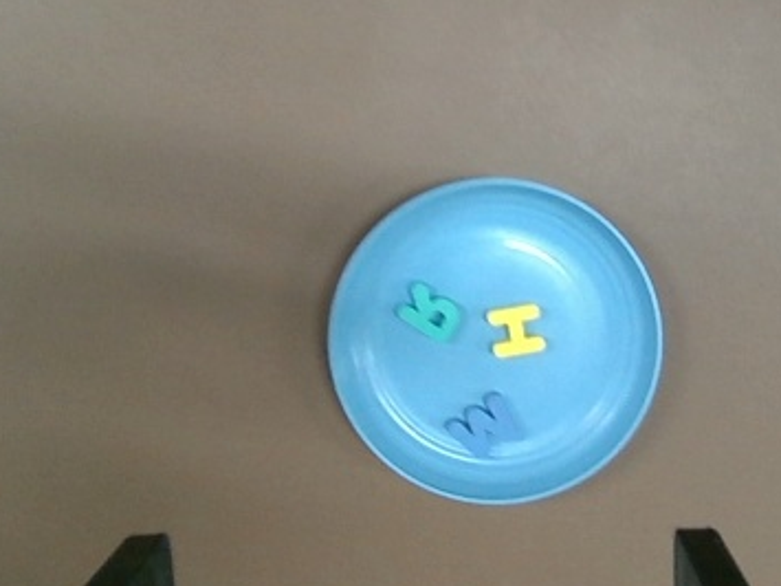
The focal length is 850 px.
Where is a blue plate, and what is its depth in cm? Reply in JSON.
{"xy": [493, 311], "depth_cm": 51.8}
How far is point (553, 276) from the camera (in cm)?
51.7
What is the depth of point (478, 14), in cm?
50.6
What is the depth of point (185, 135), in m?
0.513
